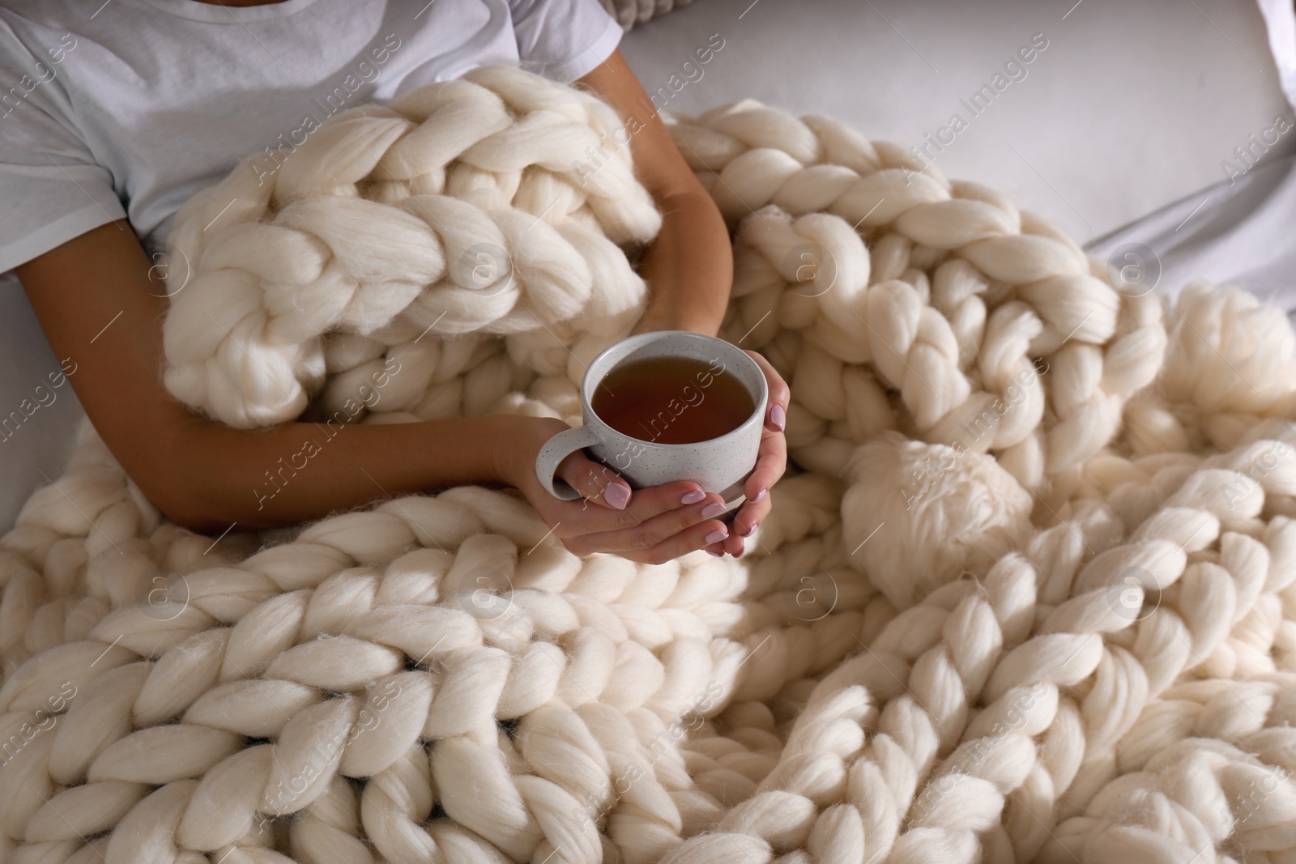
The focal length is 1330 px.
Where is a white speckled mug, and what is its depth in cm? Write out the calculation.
Position in the image: (652, 455)
Edge pixels: (535, 457), (766, 401)
Span in pixels = √((766 - 535)² + (457 - 401)²) = 238 px
True span ≈ 12.0 cm
Distance = focal length × true span / span in pixels = 1330 × 12.0 / 238 = 67.1 cm
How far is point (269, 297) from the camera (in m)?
0.730
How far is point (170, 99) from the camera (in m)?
0.839
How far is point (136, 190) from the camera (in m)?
0.847
